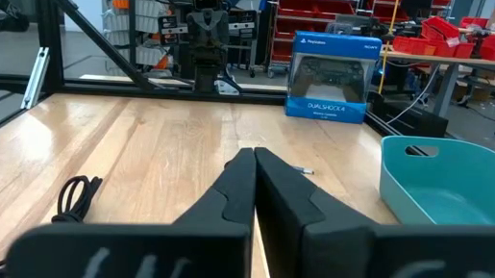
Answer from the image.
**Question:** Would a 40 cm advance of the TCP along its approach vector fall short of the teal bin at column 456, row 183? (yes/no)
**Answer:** no

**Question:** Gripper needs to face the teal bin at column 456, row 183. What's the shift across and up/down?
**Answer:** right: 30.9 cm, down: 19.0 cm

